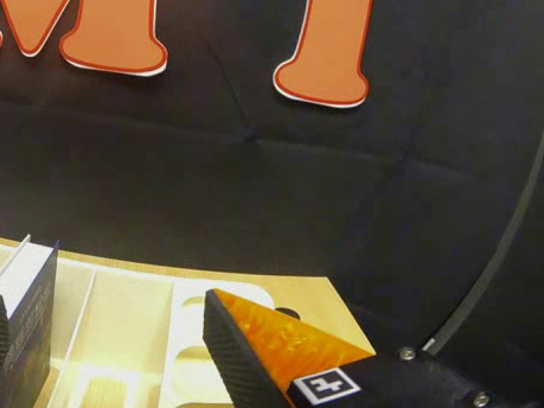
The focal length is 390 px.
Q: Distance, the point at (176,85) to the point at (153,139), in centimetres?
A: Roughly 9.5 cm.
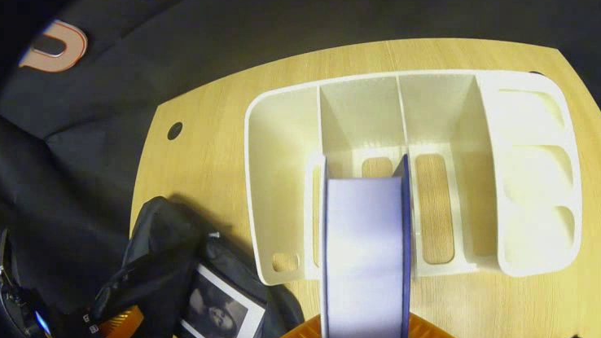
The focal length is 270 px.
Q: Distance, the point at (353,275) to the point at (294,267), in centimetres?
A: Roughly 27.9 cm.
